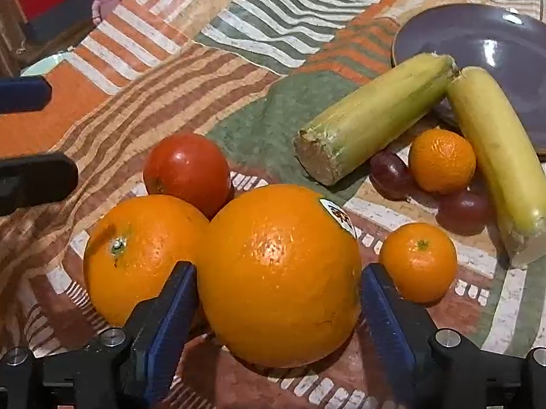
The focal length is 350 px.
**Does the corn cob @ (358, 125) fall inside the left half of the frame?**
No

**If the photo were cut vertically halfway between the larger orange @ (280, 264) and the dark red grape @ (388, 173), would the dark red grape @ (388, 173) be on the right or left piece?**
Right

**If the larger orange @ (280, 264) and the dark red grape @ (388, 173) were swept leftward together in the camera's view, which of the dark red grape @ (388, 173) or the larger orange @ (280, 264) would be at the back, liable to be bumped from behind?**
The dark red grape

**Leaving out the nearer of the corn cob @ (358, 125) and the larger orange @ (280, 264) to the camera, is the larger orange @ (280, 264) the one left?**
No

